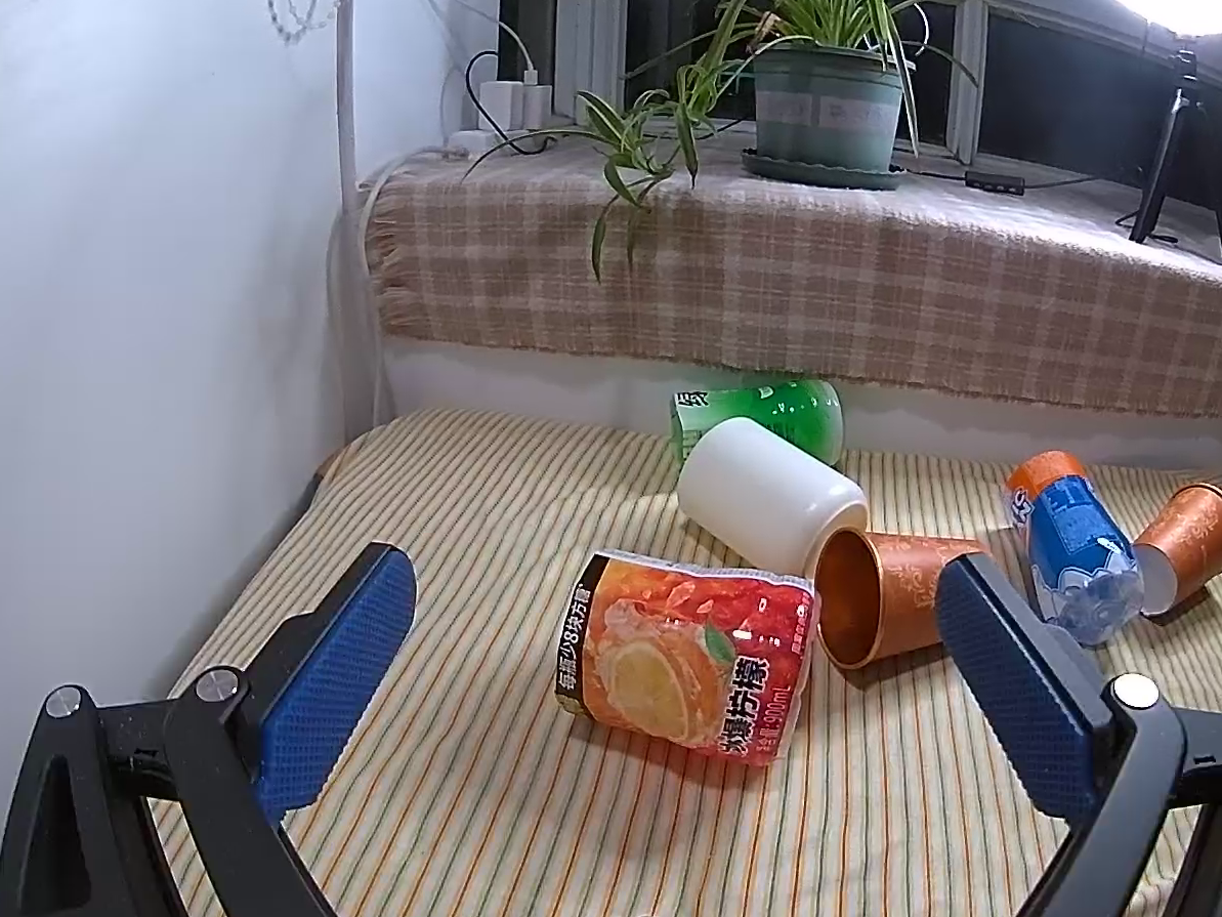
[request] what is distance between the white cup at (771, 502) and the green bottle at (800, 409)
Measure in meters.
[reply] Approximately 0.114 m.
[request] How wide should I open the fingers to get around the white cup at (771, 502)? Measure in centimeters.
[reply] I'd put it at 6.9 cm.
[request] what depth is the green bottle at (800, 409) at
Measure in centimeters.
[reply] 43.7 cm or so.
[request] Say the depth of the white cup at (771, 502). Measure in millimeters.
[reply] Somewhere near 340 mm.
